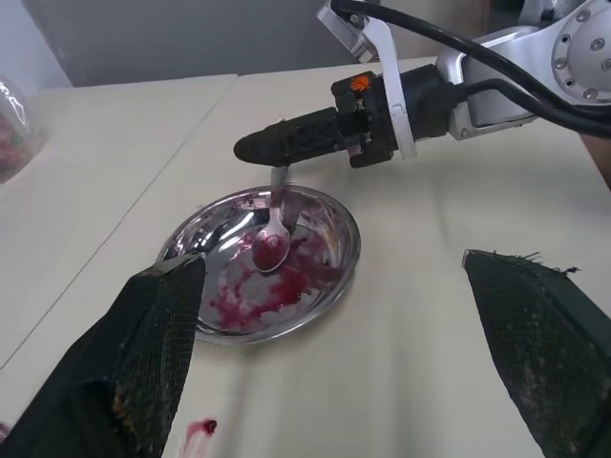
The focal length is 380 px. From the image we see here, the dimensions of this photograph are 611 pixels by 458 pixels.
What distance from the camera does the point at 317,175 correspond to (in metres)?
0.338

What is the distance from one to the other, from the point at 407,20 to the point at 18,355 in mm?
317

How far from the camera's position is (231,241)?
0.926 ft

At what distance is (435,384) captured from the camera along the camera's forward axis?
0.627 ft

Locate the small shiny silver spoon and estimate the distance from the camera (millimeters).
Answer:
[273,239], 279 millimeters

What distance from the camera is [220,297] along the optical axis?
25.3 centimetres

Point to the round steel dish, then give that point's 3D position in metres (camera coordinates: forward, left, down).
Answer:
[326, 285], at (0.240, -0.013, 0.035)

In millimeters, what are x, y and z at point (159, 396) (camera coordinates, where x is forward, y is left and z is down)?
(70, 27, 31)

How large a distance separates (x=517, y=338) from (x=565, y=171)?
27.4cm

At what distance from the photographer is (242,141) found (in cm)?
25.1

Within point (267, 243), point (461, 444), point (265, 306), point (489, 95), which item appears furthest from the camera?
point (267, 243)

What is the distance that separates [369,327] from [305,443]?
7.1 cm

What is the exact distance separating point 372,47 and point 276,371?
7.58 inches

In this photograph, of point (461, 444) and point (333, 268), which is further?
point (333, 268)

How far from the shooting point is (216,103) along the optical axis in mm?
511

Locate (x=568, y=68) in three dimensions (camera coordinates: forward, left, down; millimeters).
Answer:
(191, -135, -83)

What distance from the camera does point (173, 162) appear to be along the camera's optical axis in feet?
1.353

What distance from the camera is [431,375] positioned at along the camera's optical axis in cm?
19.5

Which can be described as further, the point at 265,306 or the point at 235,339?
the point at 265,306
